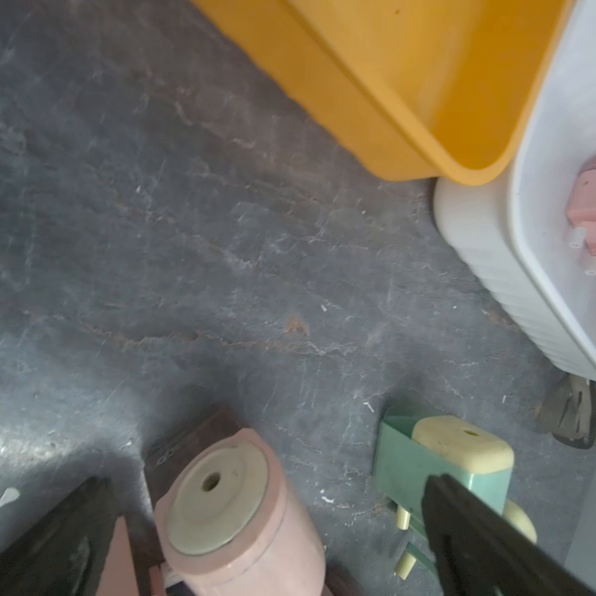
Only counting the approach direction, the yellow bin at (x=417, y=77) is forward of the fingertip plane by 23 cm.
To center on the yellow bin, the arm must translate right.
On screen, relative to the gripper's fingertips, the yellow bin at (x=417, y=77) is higher.
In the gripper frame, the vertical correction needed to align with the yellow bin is 11 cm up.
